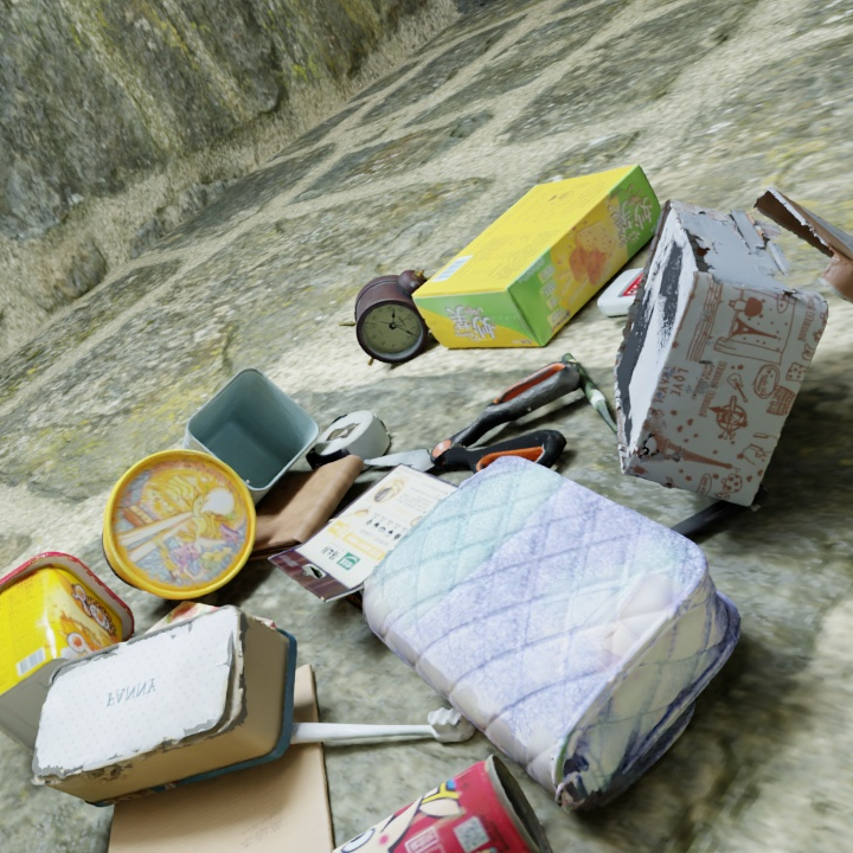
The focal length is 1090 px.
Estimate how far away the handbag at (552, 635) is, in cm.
57.2
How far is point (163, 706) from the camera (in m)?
0.650
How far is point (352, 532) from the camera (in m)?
0.743
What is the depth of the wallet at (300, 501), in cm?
93.2
